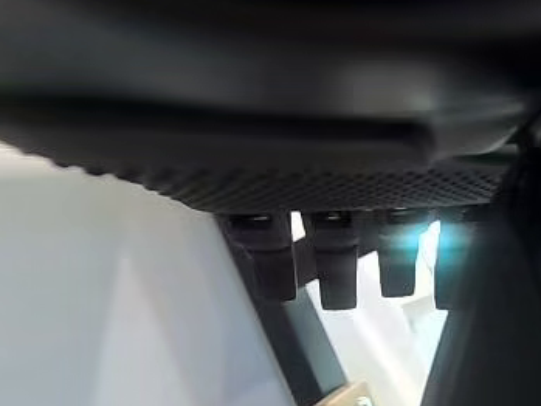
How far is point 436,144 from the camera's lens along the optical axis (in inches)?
2.37

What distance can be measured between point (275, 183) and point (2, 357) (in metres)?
0.178

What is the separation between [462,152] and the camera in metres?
0.063

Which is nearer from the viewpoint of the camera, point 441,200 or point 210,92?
point 210,92

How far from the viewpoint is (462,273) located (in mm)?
69

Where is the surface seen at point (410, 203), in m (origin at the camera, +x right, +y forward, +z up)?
(0.028, 0.091, 0.000)

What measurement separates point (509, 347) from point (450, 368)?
0.040ft

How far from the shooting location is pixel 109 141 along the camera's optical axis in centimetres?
6.9

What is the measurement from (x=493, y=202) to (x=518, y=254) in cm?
1.1

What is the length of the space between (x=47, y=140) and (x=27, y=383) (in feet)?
0.593

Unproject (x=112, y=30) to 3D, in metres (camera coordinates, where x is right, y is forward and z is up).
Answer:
(-0.016, 0.057, 0.018)

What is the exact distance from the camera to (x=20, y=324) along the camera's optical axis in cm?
22.0

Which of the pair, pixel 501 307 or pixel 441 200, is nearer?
pixel 501 307

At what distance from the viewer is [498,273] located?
6.0 centimetres

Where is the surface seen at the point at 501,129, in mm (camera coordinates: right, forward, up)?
(31, 59, 10)

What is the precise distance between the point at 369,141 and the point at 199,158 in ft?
0.080

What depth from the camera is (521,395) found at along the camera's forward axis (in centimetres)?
5.8

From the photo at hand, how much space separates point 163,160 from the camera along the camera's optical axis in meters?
0.072

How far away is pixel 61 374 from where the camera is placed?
222 mm
